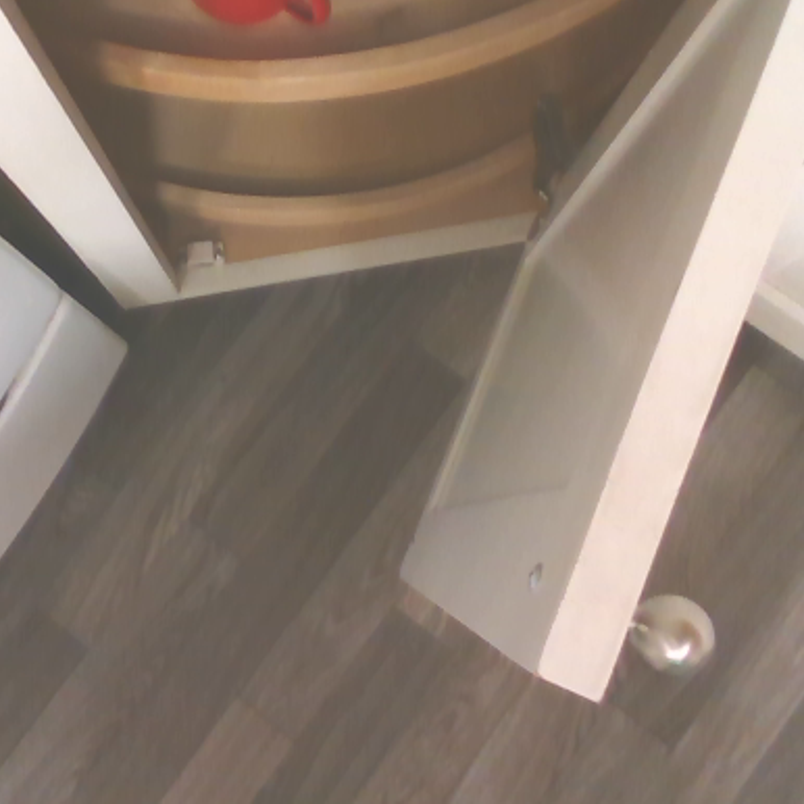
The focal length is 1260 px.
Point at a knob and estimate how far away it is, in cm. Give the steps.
Location: (667, 634)
Edges: (670, 594), (670, 673)
Span in pixels = 673 − 594 = 79 px
Actual span ≈ 6.6 cm
Depth = focal length × actual span / span in pixels = 1260 × 6.6 / 79 = 105.3 cm
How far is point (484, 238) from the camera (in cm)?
110.0
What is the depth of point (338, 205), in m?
1.03
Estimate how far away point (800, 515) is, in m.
1.11
